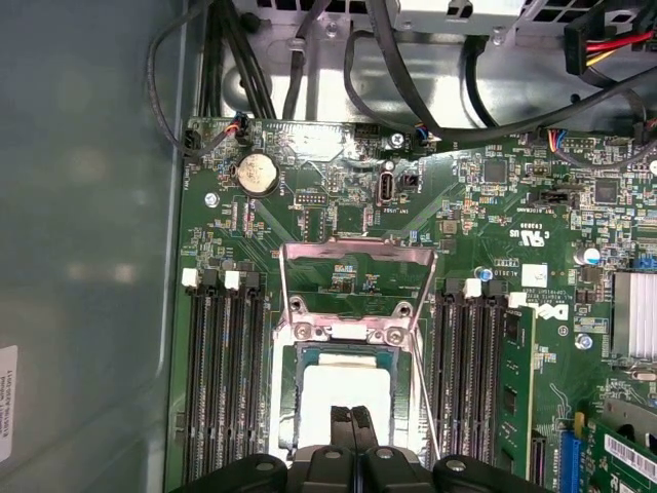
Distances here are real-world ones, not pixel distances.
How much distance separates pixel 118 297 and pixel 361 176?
0.13m

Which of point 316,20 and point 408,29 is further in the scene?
point 316,20

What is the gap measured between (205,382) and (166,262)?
6.4cm

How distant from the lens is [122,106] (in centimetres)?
15.6

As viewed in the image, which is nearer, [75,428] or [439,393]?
[75,428]

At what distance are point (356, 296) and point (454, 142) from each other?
95 millimetres

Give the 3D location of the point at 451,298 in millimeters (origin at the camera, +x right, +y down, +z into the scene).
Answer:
(62, 24, 205)

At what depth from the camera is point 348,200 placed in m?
0.21

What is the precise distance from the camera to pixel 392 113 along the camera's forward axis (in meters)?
0.22

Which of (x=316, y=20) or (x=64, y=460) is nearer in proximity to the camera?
(x=64, y=460)

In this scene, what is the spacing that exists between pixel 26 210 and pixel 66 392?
6.1cm

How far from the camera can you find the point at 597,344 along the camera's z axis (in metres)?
0.21

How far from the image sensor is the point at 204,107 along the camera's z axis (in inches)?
8.93

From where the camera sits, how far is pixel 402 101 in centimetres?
22.5

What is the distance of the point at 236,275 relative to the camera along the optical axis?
192 millimetres

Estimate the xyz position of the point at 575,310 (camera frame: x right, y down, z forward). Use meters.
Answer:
(0.127, 0.031, 0.207)

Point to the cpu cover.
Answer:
[359,250]

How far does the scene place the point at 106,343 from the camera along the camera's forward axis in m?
0.15

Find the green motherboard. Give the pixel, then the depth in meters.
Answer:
(482, 220), 0.209 meters
